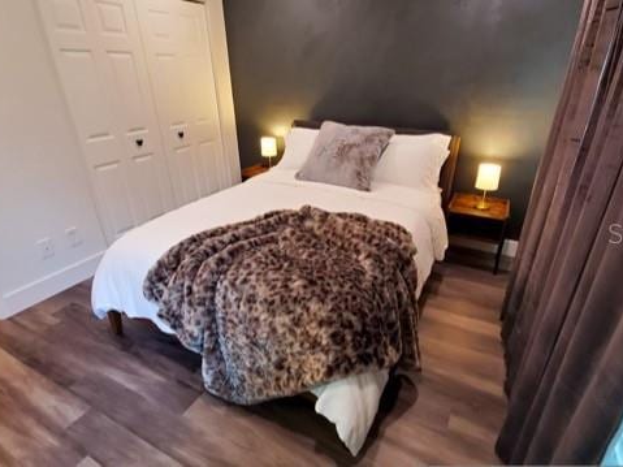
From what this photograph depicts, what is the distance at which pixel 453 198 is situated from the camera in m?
2.78

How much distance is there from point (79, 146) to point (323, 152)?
1.74 meters

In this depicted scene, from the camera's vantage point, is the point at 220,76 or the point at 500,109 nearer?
the point at 500,109

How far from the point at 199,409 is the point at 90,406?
0.52 metres

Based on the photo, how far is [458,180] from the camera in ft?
9.27

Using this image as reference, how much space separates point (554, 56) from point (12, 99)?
342 centimetres

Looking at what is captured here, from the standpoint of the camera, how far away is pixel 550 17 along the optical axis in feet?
7.20

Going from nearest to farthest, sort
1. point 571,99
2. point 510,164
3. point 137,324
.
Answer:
point 571,99 → point 137,324 → point 510,164

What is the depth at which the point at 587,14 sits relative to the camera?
1.47m

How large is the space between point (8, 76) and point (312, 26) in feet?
7.10

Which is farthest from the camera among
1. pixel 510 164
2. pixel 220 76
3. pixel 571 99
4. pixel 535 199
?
pixel 220 76

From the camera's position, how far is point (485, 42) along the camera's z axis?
7.90 ft

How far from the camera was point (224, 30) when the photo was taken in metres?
3.36

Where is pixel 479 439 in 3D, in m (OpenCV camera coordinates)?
(0.71, 0.87, 1.47)

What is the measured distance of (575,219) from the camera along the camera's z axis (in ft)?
3.82

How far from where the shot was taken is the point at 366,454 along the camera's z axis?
1.41 metres

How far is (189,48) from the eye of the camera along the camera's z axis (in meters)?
3.12

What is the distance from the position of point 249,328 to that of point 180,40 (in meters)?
2.78

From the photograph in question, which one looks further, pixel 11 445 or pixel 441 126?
pixel 441 126

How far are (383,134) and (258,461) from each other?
2166 millimetres

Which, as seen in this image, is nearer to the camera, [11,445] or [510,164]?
[11,445]

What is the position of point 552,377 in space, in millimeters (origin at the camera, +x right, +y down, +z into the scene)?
(758, 455, 1086)

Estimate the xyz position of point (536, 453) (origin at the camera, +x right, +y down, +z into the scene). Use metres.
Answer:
(0.72, 0.70, 1.10)
